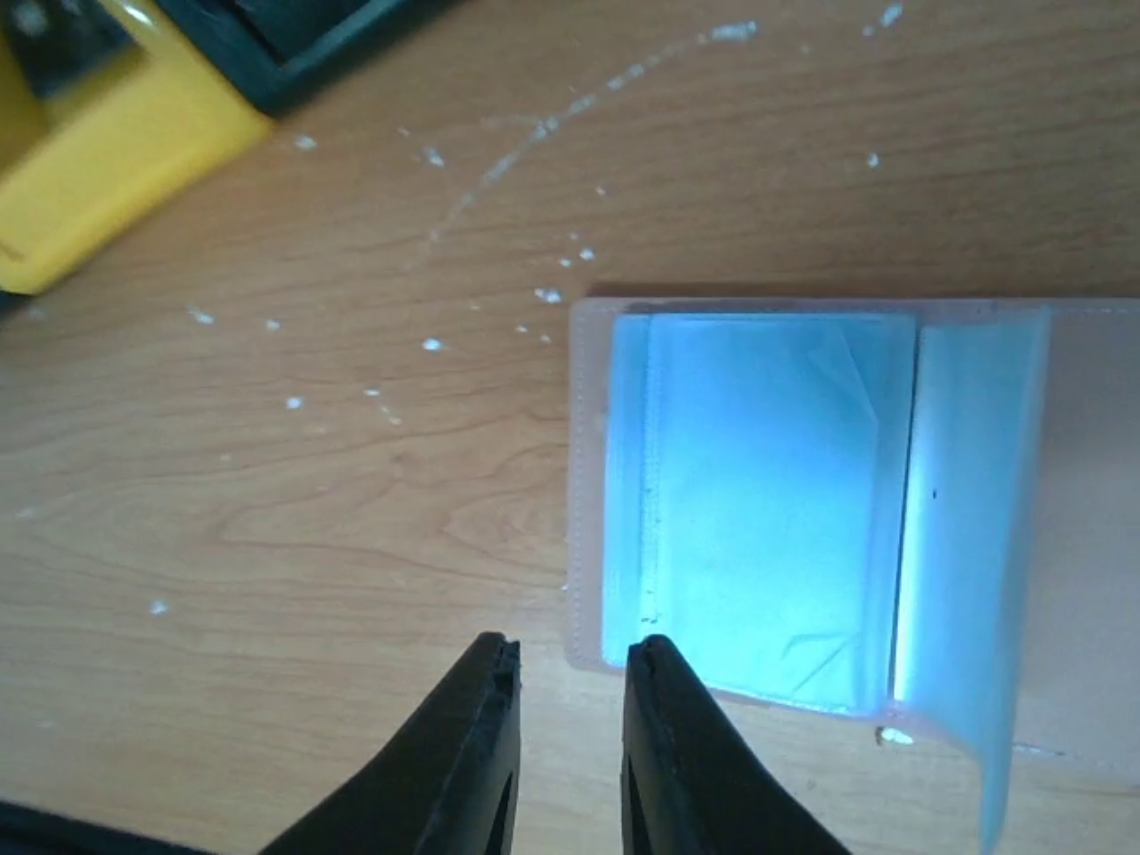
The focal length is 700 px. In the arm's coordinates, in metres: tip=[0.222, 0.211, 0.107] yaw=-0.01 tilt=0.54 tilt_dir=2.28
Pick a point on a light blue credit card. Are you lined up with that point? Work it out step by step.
Light blue credit card: at (766, 510)
Spot straight below the gripper: (708, 527)
Gap right in the image ≈ 0.014 m
Gap up in the image ≈ 0.005 m
Image right, in the arm's axes = (cos(yaw), sin(yaw)) = (cos(-0.01), sin(-0.01)) = (1.000, -0.010)
Image up, in the arm's axes = (-sin(yaw), cos(yaw)) = (0.010, 1.000)
Move = gap right * image right + gap up * image up = 0.014 * (1.000, -0.010) + 0.005 * (0.010, 1.000) = (0.014, 0.005) m
Goal = tip + move = (0.222, 0.211) + (0.014, 0.005) = (0.236, 0.216) m
Distance to move = sqrt(0.014^2 + 0.005^2) = 0.015 m
Lined up (within 0.02 m)? 0.015 < 0.02, so yes
